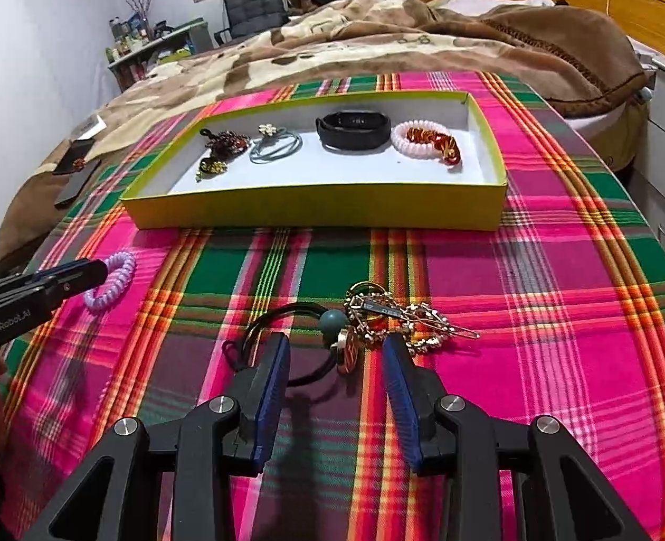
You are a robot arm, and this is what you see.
which farther the teal bead seen at (333, 322) or the yellow-green tray seen at (315, 213) = The yellow-green tray
the spot at pixel (214, 12) behind the spot at pixel (149, 161) (depth) = 151.9 centimeters
distance camera to the spot at pixel (343, 300) = 16.3 centimeters
further back: the spot at pixel (525, 72) or the spot at pixel (499, 208) = The spot at pixel (525, 72)
the spot at pixel (116, 414) distance from viewpoint = 13.6 centimeters
the yellow-green tray seen at (315, 213)–the teal bead seen at (333, 322) distance = 7.6 centimeters
depth at the spot at pixel (319, 84) = 40.3 centimeters
